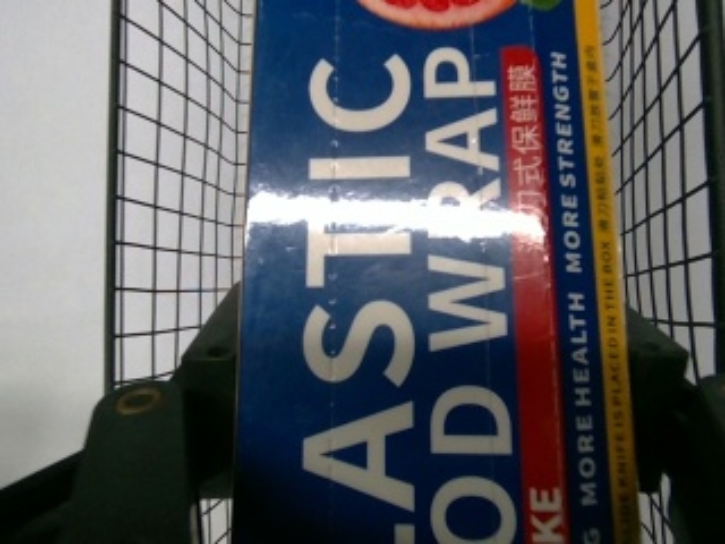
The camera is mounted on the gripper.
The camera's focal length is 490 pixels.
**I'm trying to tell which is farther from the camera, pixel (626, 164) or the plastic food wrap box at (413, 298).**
Pixel (626, 164)

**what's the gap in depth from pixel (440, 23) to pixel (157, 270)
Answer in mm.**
About 157 millimetres

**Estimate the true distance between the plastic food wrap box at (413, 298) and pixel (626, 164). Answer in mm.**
About 133 millimetres

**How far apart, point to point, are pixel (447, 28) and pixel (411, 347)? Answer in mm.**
About 43 millimetres

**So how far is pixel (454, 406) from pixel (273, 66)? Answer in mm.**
About 52 millimetres

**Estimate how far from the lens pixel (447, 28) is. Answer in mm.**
About 66 millimetres

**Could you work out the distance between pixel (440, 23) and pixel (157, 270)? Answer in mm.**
About 190 millimetres

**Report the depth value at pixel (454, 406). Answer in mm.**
About 61 millimetres

